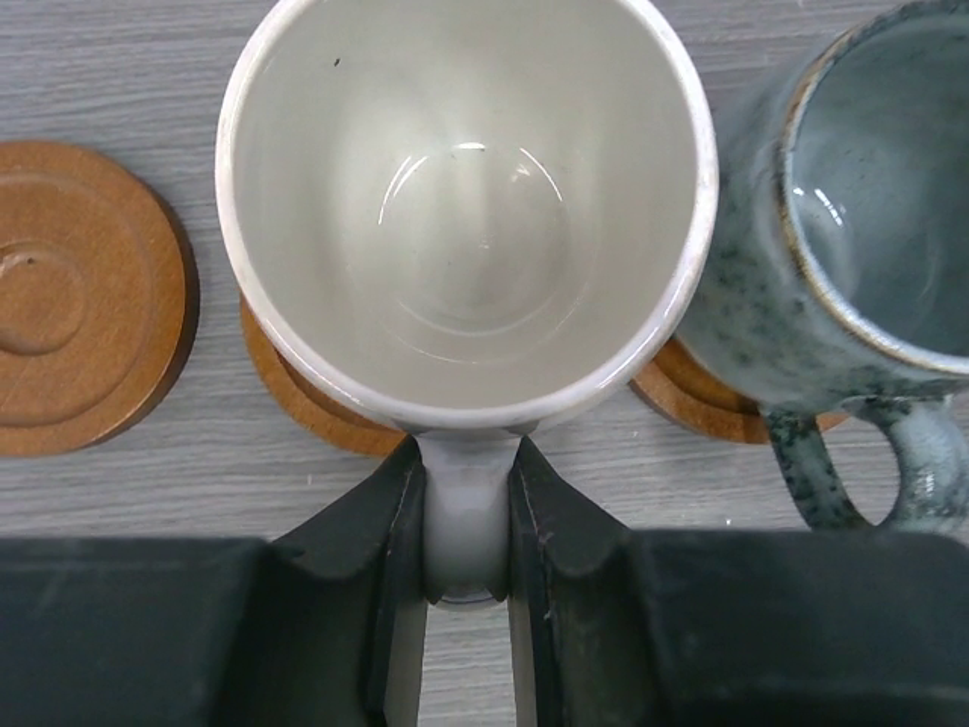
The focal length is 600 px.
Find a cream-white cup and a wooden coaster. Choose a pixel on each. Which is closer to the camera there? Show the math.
Cream-white cup: pixel (465, 190), depth: about 15.9 cm
Wooden coaster: pixel (99, 279), depth: about 20.5 cm
Depths: 15.9 < 20.5
Closer to the camera: cream-white cup
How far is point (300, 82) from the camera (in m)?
0.114
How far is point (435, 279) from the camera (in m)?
0.162
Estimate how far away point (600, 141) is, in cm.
13.2
